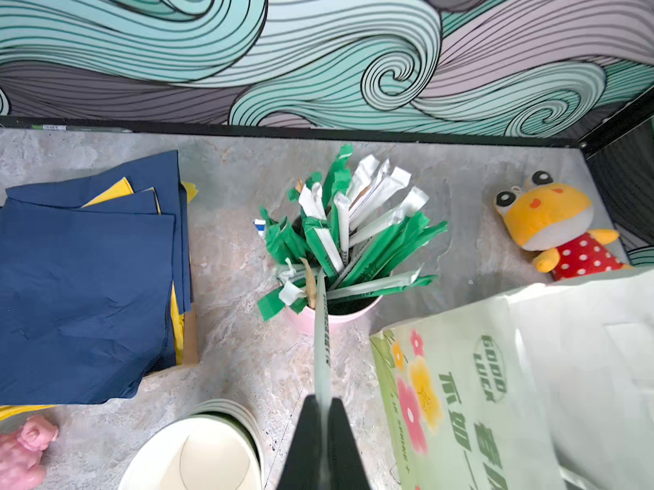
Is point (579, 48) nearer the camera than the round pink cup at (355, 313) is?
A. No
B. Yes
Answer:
A.
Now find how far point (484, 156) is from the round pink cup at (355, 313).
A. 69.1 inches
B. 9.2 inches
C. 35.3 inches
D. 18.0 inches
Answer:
D.
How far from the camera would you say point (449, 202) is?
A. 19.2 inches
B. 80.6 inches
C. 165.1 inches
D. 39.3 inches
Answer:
A.
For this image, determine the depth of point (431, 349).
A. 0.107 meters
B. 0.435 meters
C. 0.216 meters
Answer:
C.
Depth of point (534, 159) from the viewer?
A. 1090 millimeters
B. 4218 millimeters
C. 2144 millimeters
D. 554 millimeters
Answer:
D.
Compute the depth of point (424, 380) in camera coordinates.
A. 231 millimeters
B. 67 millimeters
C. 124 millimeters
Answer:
A.
